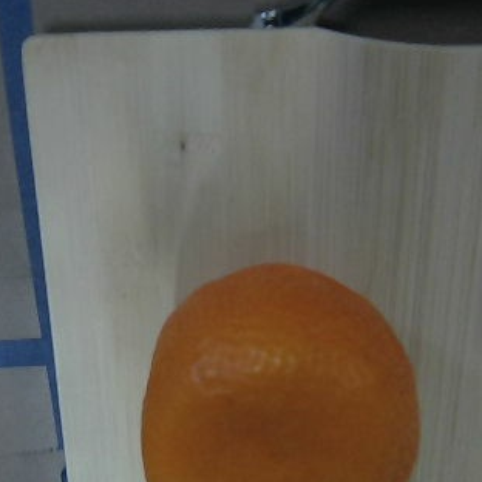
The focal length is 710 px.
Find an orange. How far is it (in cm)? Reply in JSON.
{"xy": [281, 399], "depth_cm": 14.8}
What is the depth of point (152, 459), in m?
0.159
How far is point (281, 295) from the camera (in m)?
0.159
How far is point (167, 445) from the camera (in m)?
0.155
